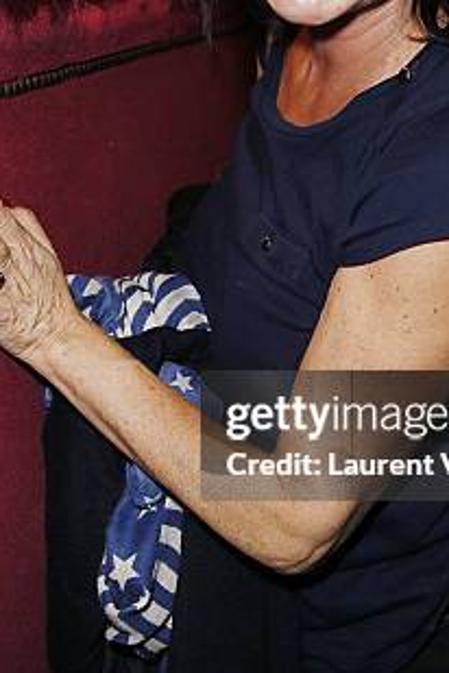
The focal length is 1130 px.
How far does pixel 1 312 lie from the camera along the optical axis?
767mm

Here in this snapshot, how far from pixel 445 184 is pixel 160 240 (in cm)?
43

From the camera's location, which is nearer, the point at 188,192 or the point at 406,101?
the point at 406,101

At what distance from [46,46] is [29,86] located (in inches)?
1.6

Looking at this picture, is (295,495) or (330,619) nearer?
(295,495)

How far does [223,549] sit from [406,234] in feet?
0.99

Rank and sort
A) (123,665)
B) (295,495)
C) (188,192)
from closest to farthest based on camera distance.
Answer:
(295,495)
(123,665)
(188,192)

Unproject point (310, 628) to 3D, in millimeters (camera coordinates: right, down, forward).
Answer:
(76, 252, 1010)

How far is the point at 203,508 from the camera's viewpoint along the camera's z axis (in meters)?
0.82

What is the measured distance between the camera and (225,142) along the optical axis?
1.59m

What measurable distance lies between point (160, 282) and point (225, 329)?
0.07m

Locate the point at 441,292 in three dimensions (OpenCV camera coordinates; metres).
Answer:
(0.15, -0.03, 0.75)

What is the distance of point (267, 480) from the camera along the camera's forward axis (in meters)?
0.82

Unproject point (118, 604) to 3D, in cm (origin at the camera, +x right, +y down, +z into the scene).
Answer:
(-8, 20, 89)

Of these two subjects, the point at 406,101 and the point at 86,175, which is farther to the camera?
the point at 86,175

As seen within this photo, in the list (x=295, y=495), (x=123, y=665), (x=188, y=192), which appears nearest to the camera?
(x=295, y=495)

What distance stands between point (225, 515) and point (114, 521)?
0.11m

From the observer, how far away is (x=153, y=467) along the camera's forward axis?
0.81 metres

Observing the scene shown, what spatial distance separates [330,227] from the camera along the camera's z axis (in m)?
0.86

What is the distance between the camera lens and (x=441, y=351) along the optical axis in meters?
0.77

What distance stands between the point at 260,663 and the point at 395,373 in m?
0.30

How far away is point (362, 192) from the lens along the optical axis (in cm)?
80

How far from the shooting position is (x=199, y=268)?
100 centimetres
